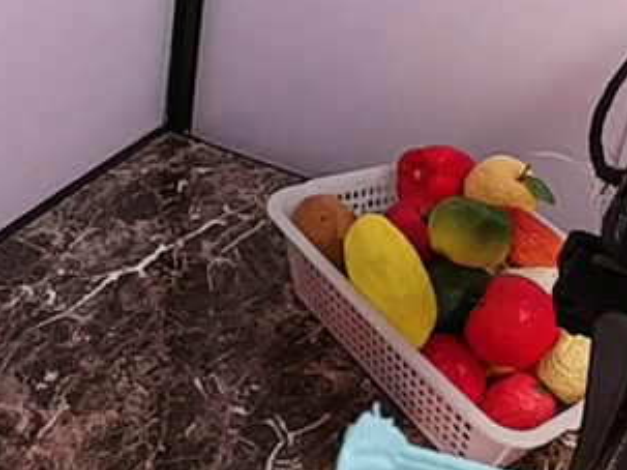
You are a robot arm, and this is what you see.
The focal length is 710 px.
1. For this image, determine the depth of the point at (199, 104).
About 102.9 centimetres.
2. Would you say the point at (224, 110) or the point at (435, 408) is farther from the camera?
The point at (224, 110).
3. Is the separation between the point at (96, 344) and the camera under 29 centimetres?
No.
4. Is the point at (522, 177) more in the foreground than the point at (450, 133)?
Yes.
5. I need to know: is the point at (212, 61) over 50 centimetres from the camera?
Yes.
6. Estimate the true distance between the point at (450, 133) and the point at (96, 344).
About 51.5 centimetres.
